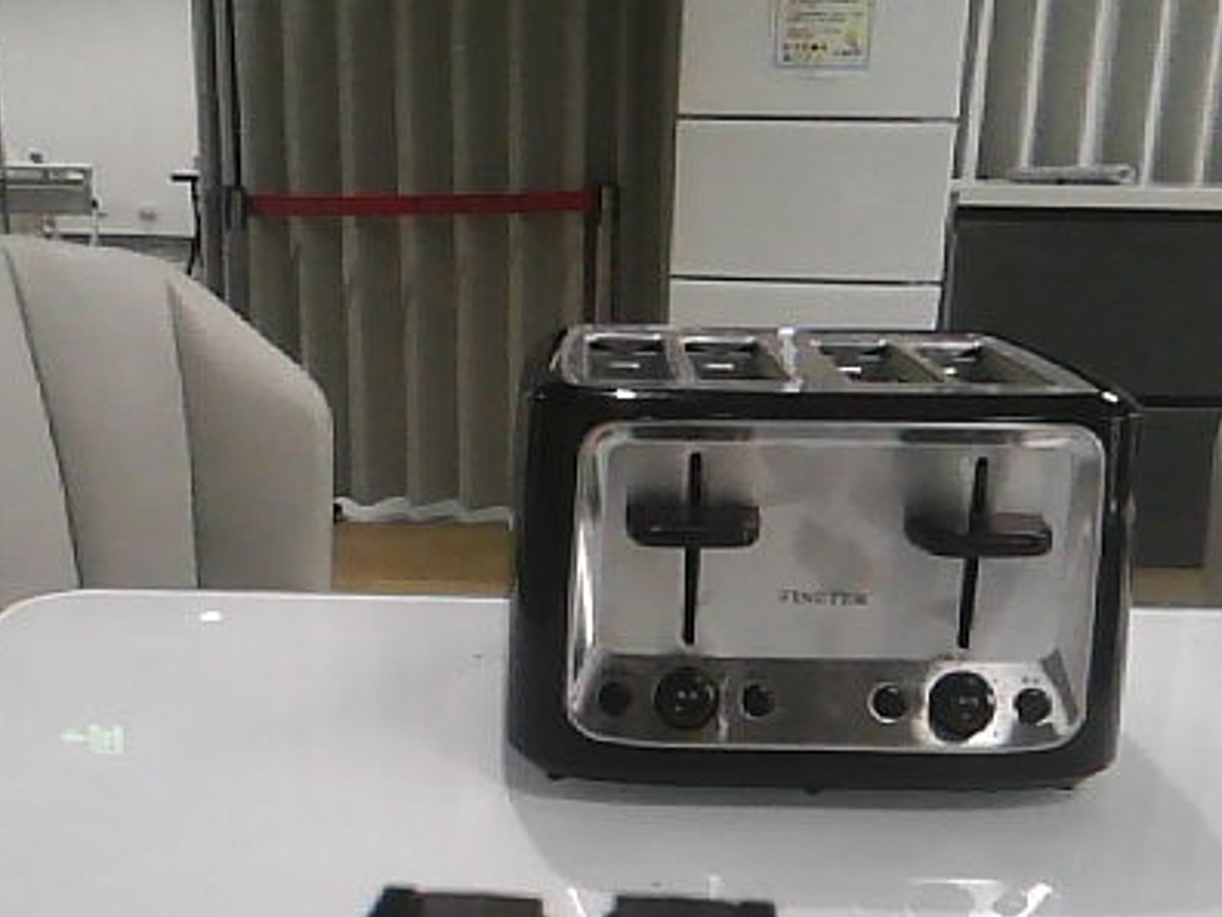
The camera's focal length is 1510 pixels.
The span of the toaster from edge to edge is 0.248 metres.
